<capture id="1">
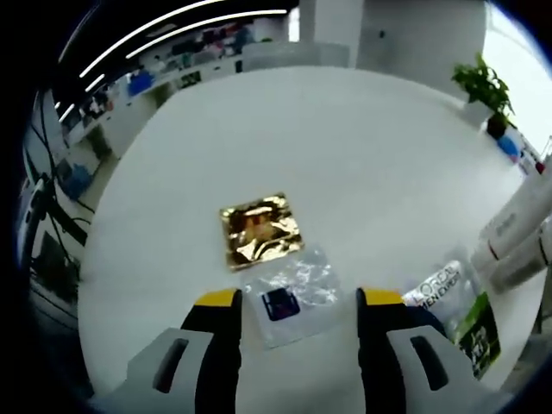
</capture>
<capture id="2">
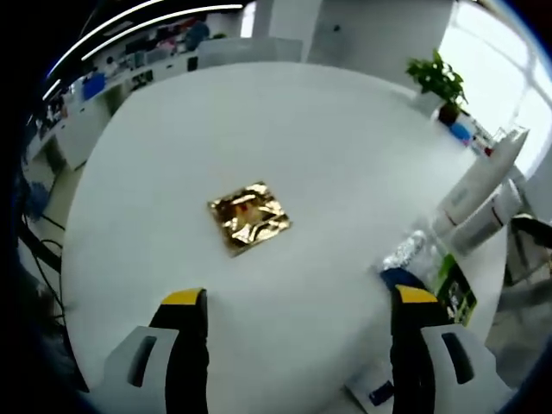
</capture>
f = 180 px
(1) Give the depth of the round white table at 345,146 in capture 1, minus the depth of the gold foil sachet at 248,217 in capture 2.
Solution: 0.06 m
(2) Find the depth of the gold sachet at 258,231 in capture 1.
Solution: about 0.15 m
